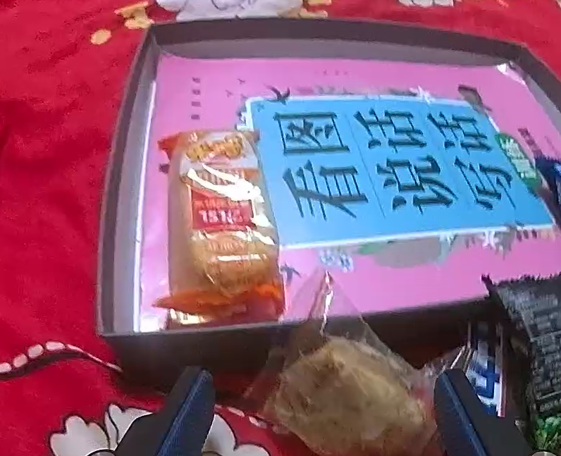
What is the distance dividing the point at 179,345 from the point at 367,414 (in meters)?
0.065

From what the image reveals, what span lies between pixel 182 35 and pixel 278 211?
0.160 metres

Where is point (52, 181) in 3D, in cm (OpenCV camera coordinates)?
(-12.3, -2.7, 21.1)

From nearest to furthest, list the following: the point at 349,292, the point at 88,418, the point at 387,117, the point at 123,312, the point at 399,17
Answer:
the point at 88,418 → the point at 123,312 → the point at 349,292 → the point at 387,117 → the point at 399,17

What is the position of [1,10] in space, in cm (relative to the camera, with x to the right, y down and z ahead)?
(-30.1, -23.4, 34.9)

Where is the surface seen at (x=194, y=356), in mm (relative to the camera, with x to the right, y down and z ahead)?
(-30, 44, 145)

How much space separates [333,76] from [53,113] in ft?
0.613

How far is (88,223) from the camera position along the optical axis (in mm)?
194

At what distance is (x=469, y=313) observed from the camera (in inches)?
6.09

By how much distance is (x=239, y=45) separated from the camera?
289 mm

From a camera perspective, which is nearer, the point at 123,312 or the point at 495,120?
the point at 123,312

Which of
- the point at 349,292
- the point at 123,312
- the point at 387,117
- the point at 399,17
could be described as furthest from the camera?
the point at 399,17

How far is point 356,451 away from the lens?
12.5 cm

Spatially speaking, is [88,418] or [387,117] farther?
[387,117]

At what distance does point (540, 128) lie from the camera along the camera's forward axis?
27.5 cm

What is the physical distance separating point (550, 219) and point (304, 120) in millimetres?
158

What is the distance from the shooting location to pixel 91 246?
7.31 inches

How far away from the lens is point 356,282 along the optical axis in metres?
0.187

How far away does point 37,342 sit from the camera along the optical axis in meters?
0.144

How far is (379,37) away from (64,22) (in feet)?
0.888

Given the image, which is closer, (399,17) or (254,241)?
(254,241)

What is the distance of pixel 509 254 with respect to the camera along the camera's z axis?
201mm

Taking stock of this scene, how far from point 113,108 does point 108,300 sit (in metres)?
0.148
